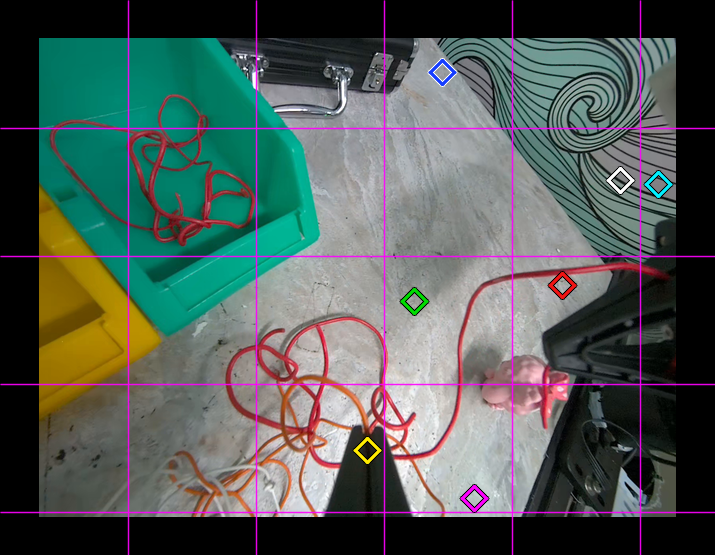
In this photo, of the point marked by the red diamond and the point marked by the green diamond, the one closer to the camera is the point marked by the green diamond.
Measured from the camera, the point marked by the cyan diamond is 41.1 cm away.
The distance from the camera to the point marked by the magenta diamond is 21.9 cm.
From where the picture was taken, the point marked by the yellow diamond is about 7.8 cm away.
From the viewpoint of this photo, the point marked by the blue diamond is 44.9 cm away.
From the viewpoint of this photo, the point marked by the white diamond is 43.8 cm away.
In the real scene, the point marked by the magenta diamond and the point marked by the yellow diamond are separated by 21.3 cm, point to point.
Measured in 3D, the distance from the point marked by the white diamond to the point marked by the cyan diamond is 4.5 cm.
